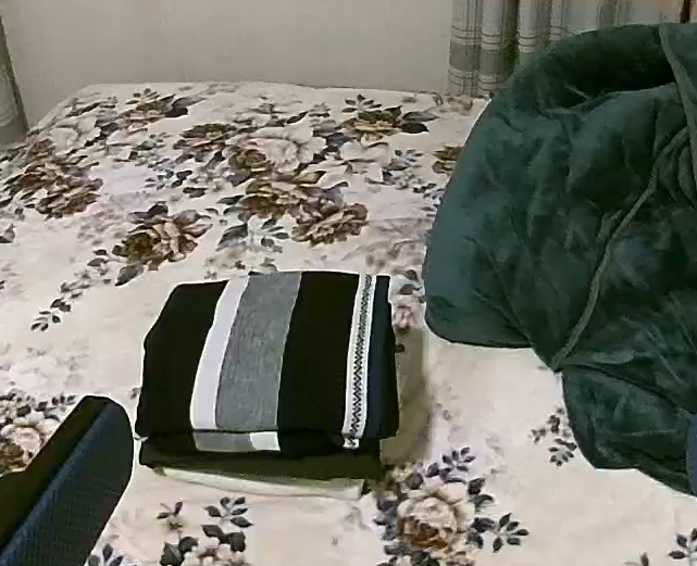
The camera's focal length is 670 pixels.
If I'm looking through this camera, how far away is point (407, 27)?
~1.76 m
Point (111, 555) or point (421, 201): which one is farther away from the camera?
Point (421, 201)
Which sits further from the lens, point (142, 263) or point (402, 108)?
Point (402, 108)
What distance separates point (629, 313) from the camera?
~0.94 m
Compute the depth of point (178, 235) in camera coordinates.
~1.26 m
